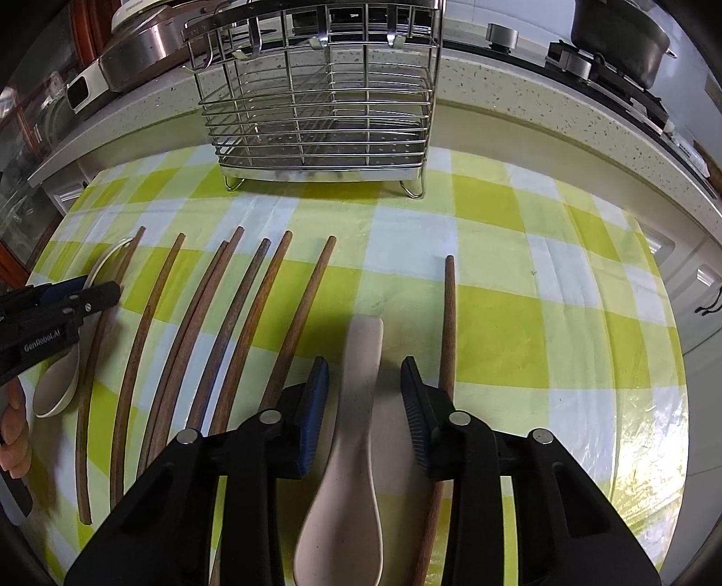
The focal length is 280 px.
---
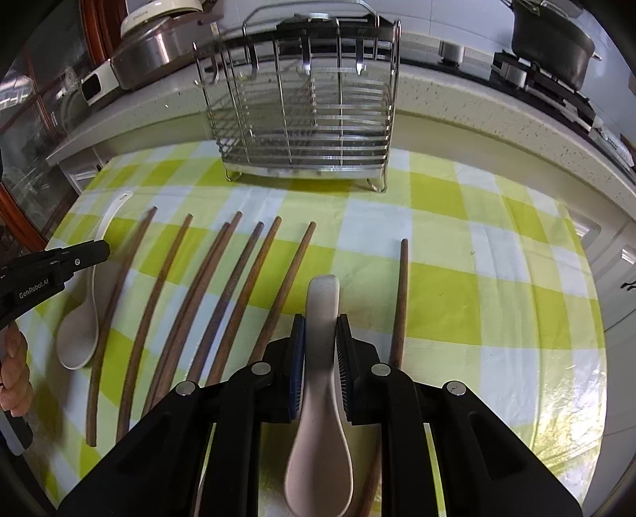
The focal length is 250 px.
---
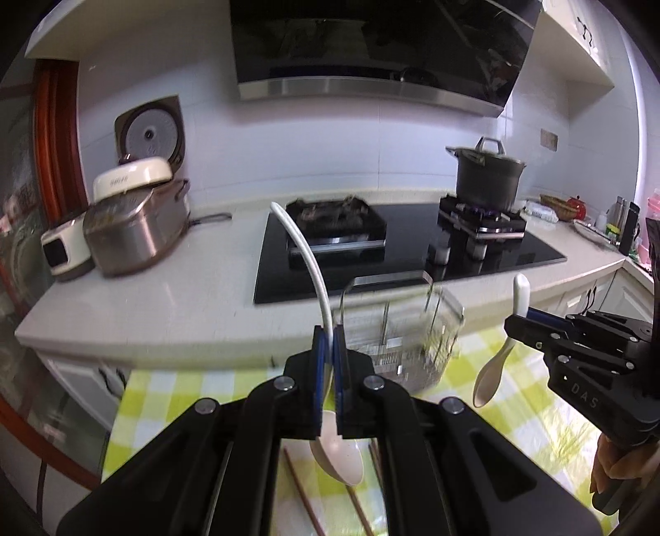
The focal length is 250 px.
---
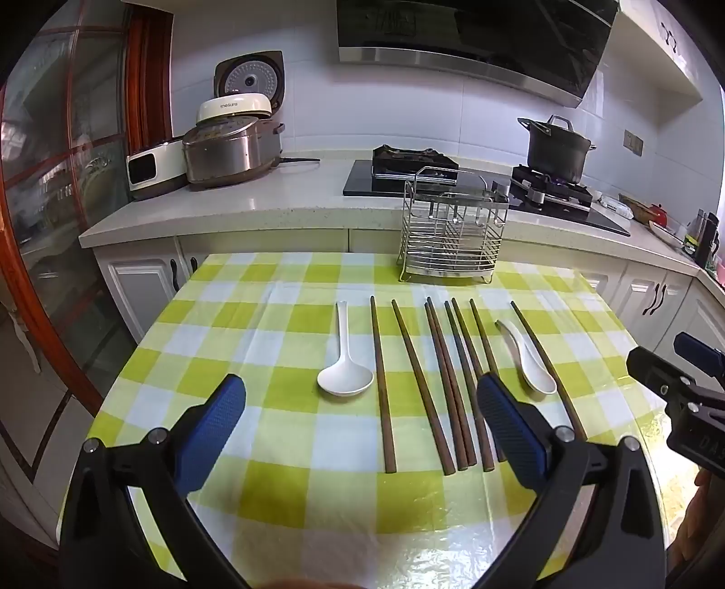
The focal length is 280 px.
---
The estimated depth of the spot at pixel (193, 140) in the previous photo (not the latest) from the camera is 67 cm.
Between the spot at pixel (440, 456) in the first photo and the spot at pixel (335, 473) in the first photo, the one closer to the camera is the spot at pixel (440, 456) in the first photo.
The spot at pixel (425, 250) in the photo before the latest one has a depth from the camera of 52 cm.
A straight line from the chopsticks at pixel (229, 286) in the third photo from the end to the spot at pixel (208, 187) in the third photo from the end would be 13 cm long.
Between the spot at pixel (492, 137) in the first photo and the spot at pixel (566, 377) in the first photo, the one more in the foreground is the spot at pixel (566, 377) in the first photo.
